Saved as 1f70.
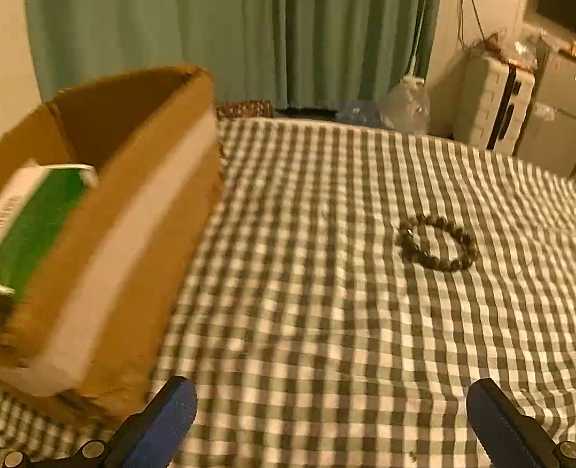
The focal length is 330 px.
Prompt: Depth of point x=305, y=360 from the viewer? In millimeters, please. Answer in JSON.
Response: {"answer_mm": 215}

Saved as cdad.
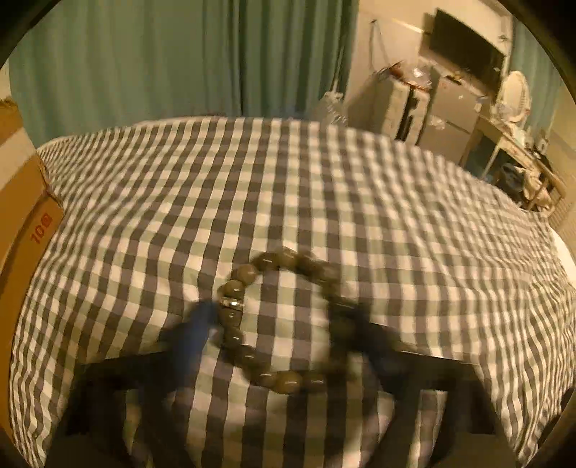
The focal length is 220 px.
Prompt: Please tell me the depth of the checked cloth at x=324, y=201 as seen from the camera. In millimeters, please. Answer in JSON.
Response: {"answer_mm": 151}

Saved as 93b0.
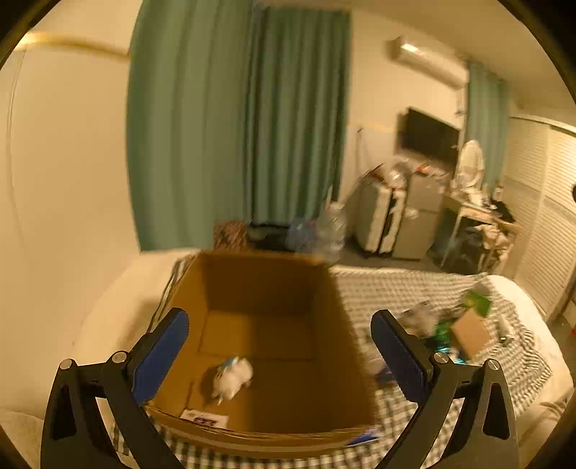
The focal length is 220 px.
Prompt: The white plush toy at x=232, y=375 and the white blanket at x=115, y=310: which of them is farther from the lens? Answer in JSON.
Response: {"answer": "white blanket"}

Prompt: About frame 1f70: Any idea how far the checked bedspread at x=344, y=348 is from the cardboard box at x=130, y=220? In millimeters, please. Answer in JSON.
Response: {"answer_mm": 165}

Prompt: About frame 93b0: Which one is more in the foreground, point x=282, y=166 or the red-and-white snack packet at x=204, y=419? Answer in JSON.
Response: {"answer": "red-and-white snack packet at x=204, y=419"}

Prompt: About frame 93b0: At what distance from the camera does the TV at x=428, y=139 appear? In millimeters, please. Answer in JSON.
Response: {"answer_mm": 1564}

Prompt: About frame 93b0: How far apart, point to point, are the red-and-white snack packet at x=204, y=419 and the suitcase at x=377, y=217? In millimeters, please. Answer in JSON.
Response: {"answer_mm": 1737}

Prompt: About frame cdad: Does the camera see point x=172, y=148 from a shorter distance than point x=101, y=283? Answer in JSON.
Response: {"answer": false}

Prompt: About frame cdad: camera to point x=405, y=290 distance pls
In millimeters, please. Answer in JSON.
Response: {"answer_mm": 112}

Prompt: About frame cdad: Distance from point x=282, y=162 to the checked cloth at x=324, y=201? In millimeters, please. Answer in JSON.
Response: {"answer_mm": 51}

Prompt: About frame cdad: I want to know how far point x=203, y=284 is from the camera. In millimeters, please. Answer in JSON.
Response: {"answer_mm": 113}

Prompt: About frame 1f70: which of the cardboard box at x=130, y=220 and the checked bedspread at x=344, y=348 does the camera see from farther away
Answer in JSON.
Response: {"answer": "checked bedspread"}

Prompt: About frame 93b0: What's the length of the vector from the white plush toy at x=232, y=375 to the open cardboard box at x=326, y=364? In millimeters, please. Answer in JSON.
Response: {"answer_mm": 140}

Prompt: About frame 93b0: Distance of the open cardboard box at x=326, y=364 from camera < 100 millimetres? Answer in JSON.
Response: {"answer": false}

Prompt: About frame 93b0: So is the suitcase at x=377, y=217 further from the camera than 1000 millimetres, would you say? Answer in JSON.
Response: {"answer": true}

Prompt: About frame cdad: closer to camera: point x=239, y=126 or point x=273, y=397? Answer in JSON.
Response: {"answer": "point x=273, y=397"}

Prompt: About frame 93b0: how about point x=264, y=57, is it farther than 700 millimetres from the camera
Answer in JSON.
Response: {"answer": true}

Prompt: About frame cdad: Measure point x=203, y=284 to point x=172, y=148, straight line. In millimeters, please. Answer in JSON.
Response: {"answer_mm": 150}

